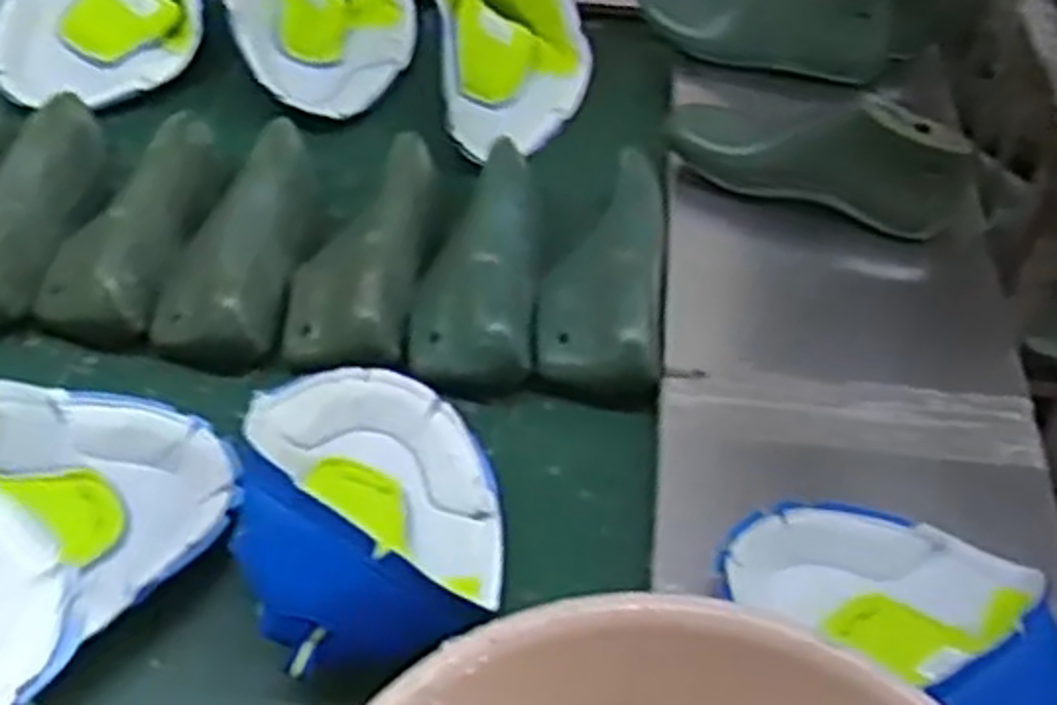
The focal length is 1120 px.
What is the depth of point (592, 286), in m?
0.774
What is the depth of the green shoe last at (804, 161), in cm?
86.3
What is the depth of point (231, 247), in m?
0.824
